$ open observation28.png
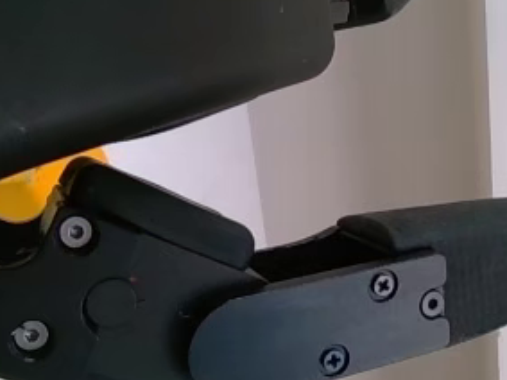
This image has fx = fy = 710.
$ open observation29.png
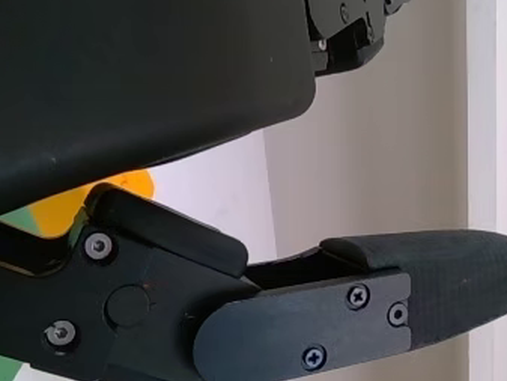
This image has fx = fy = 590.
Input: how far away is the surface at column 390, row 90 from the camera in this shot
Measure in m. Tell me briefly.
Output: About 0.571 meters.
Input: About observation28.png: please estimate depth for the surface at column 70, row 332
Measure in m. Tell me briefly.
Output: About 0.080 meters from the camera.
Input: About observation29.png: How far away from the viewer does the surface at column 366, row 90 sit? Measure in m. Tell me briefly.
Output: Roughly 0.571 meters from the viewpoint.
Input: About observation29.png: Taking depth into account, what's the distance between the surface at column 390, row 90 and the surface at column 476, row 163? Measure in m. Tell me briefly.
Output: 0.107 meters
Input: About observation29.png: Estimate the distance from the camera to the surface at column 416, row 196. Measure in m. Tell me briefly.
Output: About 0.596 meters.
